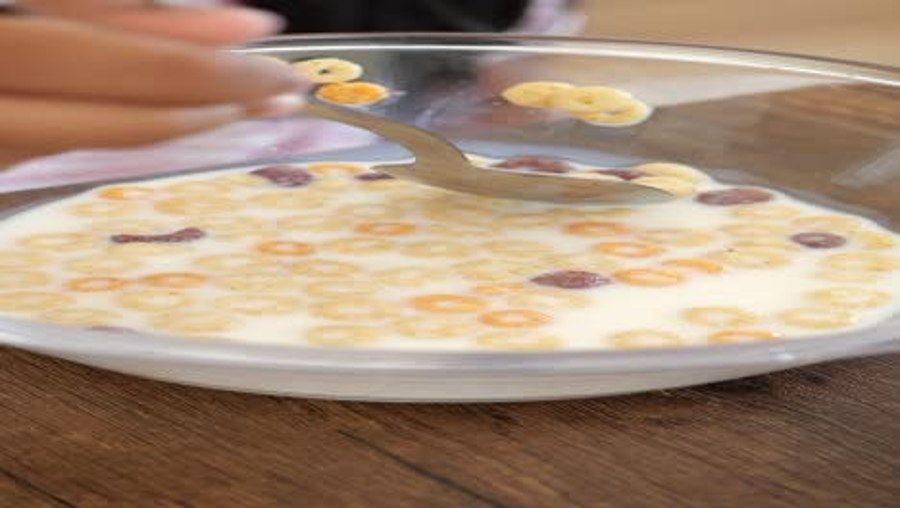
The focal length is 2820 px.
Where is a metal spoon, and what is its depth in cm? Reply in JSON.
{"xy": [477, 177], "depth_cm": 56.5}
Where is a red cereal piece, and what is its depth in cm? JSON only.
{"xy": [162, 237], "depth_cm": 54.1}
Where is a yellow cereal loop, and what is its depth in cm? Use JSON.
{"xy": [195, 322], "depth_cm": 48.3}
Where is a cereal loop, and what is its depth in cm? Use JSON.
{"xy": [449, 303], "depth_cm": 49.5}
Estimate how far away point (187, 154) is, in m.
0.598
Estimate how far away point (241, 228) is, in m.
0.548
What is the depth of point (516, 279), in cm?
51.3
